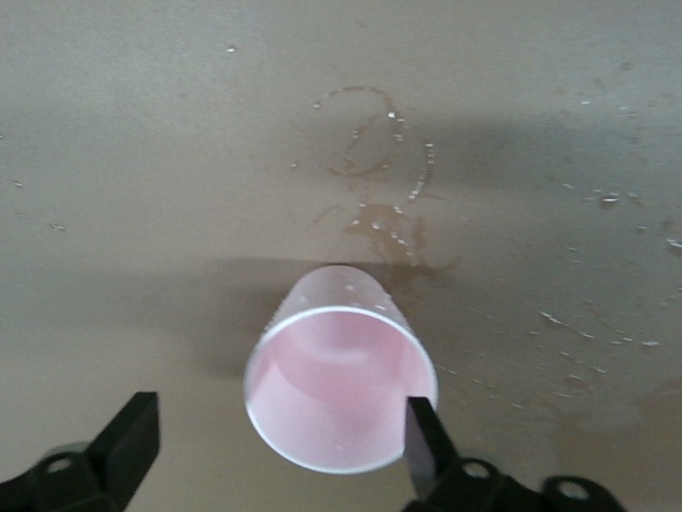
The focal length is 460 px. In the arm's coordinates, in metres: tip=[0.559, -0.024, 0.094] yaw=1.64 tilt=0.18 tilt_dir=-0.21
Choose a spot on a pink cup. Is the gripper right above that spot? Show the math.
Pink cup: at (305, 410)
Going straight down, the gripper lands at: (300, 316)
Error right in the image ~ 0.004 m
Error up in the image ~ -0.027 m
Image right, in the arm's axes = (cos(yaw), sin(yaw)) = (cos(1.64), sin(1.64)) = (-0.069, 0.998)
Image up, in the arm's axes = (-sin(yaw), cos(yaw)) = (-0.998, -0.069)
Move = error right * image right + error up * image up = 0.004 * (-0.069, 0.998) + (-0.027) * (-0.998, -0.069) = (0.027, 0.006) m
Goal = tip + move = (0.559, -0.024) + (0.027, 0.006) = (0.586, -0.018) m
Distance to move = sqrt(0.027**2 + 0.006**2) = 0.028 m
Lined up (within 0.02 m)? 0.028 >= 0.02, so no
